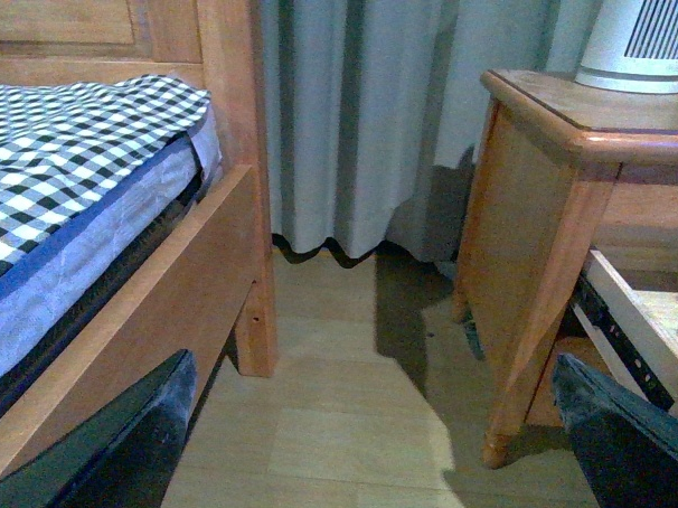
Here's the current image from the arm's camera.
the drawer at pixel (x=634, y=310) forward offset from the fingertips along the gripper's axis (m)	0.224
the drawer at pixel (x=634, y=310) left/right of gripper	right
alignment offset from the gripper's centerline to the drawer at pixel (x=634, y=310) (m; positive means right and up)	0.242, -0.139
